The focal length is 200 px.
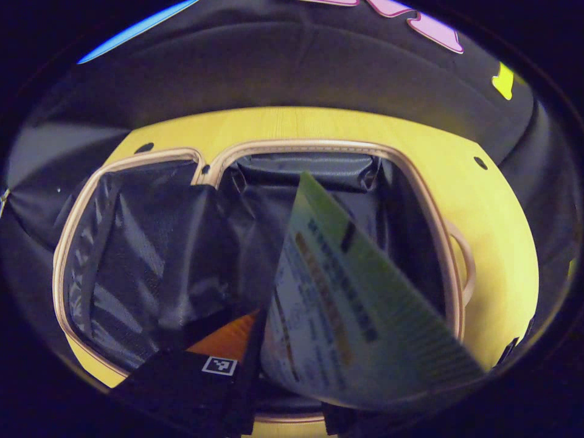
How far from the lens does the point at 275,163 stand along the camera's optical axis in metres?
0.220

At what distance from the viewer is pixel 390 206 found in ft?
0.717

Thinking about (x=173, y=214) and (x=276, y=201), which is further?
(x=276, y=201)

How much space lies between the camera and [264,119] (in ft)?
1.188

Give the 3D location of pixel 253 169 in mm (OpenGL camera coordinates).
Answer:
(-45, 66, -219)

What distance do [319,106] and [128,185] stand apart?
0.415 metres

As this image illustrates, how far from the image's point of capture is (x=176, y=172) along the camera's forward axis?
0.672ft

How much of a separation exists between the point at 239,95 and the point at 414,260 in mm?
448

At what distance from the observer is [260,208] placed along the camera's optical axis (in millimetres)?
232

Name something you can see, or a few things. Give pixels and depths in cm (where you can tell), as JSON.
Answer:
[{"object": "open suitcase", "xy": [144, 261], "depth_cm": 15.1}, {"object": "table", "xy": [491, 201]}]

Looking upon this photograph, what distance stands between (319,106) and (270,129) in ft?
0.477

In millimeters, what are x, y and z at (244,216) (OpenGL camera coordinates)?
(-55, 3, -223)

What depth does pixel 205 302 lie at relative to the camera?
133 mm

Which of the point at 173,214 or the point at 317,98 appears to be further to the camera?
the point at 317,98

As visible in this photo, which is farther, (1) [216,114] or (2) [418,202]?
(1) [216,114]

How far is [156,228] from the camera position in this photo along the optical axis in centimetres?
16.8

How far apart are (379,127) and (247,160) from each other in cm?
33.4

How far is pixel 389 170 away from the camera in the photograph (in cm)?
21.8
